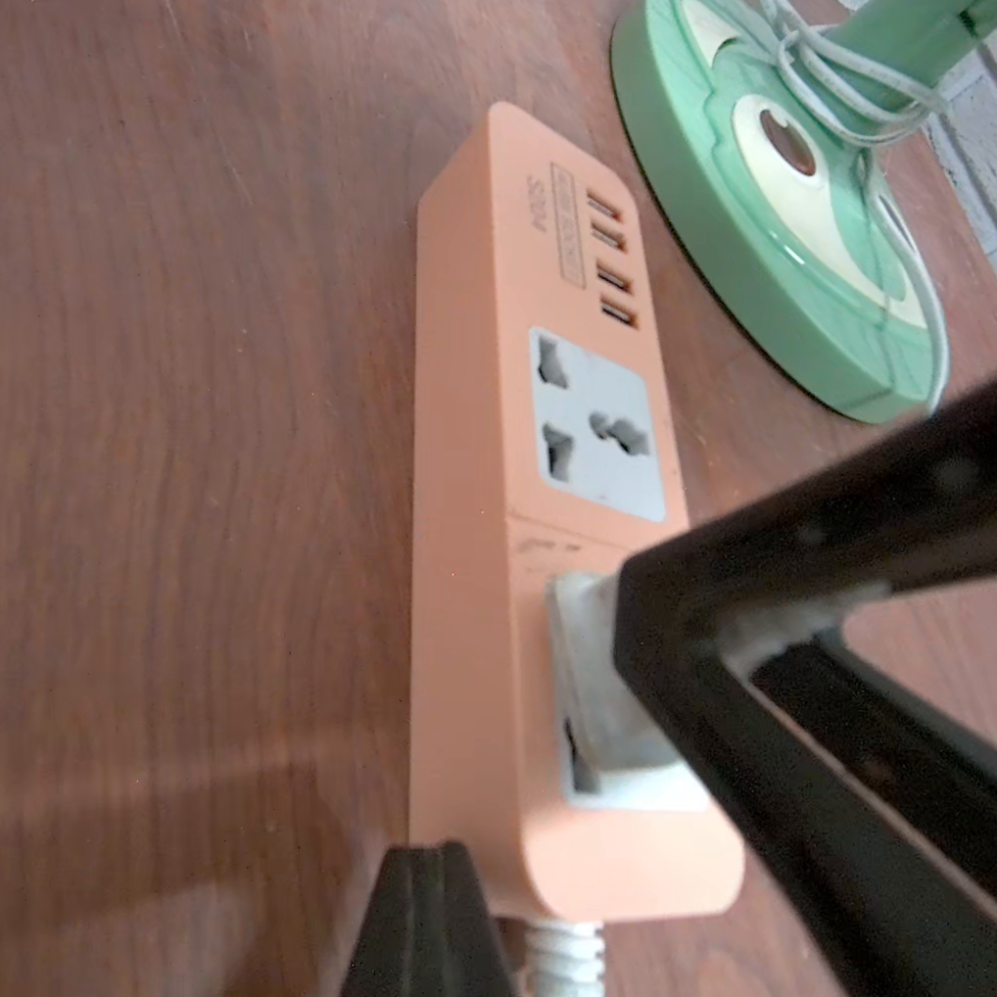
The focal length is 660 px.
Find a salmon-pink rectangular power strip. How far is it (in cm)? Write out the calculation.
Location: (545, 492)
Edges: (462, 146), (590, 919)
Span in pixels = √((590 − 462)² + (919 − 146)²) = 784 px
True span ≈ 14.0 cm
Distance from the camera = focal length × true span ÷ span in pixels = 660 × 14.0 ÷ 784 = 11.8 cm
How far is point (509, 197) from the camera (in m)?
0.14
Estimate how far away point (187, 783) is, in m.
0.09
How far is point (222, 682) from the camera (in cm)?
10.2
